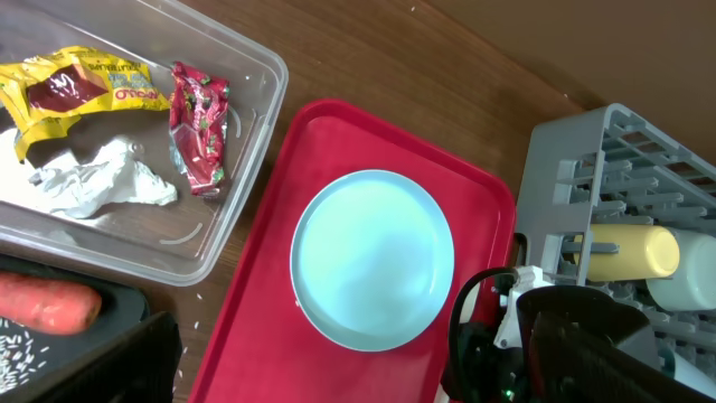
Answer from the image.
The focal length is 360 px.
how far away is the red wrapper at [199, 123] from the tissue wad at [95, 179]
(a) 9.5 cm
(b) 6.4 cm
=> a
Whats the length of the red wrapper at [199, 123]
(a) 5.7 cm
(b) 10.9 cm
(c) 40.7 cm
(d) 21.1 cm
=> b
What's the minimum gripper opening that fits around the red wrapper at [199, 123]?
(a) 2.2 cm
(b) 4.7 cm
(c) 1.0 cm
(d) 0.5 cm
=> b
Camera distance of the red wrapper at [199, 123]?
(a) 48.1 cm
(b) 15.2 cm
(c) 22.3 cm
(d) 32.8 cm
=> d
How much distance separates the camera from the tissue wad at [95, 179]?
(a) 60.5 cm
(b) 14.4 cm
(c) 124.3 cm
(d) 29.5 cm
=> d
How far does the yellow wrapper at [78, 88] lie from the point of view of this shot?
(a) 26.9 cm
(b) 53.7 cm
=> a
